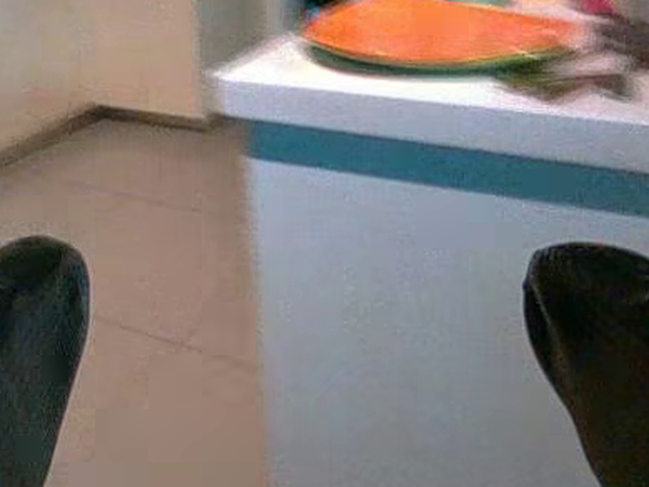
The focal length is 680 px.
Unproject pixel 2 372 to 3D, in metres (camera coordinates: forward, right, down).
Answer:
(0.067, -0.033, 0.013)

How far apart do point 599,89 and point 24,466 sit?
20.19 inches

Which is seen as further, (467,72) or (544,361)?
(467,72)

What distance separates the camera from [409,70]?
0.55 metres

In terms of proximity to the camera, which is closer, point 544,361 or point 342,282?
point 544,361

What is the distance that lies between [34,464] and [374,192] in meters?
0.50

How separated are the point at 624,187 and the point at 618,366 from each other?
44.8 cm

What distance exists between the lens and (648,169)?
18.35 inches

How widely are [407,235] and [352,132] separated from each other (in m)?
0.10

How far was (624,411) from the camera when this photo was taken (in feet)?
0.27

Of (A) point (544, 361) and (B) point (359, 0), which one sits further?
(B) point (359, 0)

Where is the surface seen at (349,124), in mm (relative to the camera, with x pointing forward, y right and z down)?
(527, 19, -94)

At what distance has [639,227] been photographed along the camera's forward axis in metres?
0.50

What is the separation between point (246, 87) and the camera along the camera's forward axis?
545 mm

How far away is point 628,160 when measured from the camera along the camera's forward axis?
18.42 inches

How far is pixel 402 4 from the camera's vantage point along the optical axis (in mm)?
694

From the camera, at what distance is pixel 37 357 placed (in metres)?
0.08

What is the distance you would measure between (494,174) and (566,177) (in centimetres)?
5.0

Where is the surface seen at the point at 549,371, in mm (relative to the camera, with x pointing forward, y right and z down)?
(103, 33, 19)

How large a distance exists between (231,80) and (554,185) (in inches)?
10.44

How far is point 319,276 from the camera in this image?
638 millimetres

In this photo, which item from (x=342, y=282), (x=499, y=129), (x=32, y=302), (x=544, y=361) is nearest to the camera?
(x=32, y=302)

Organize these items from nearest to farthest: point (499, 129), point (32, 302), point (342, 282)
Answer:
point (32, 302) → point (499, 129) → point (342, 282)
